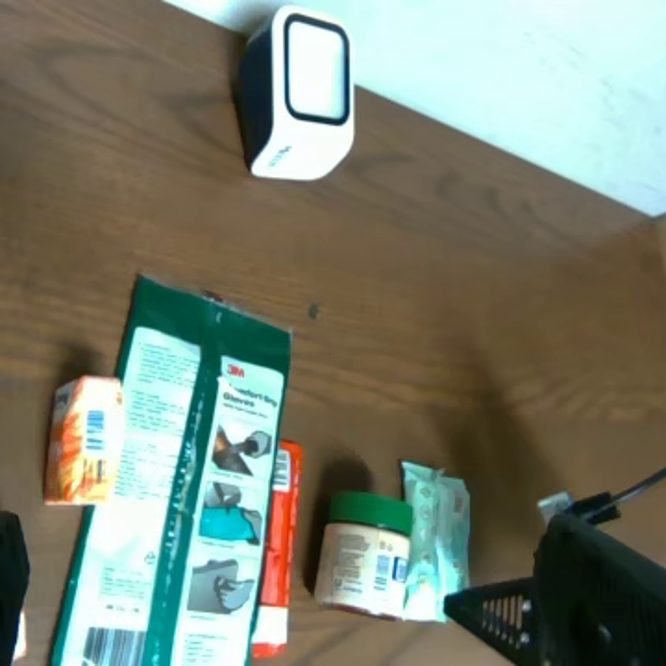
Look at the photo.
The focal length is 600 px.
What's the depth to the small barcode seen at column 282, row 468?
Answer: About 18.6 inches.
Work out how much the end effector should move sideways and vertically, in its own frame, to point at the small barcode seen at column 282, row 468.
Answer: Right: 0.2 inches and down: 9.1 inches.
